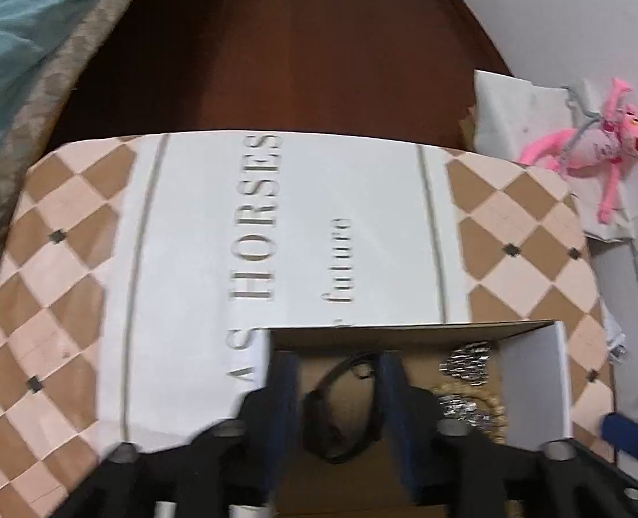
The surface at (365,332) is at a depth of eighteen centimetres.
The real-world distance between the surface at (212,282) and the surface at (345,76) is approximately ninety-two centimetres.
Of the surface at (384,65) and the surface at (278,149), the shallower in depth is the surface at (278,149).
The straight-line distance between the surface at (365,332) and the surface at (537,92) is eighty-nine centimetres.
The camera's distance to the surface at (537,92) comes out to seventy-one centimetres.
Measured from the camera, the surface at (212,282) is twenty-four centimetres away.
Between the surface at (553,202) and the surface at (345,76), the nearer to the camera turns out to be the surface at (553,202).
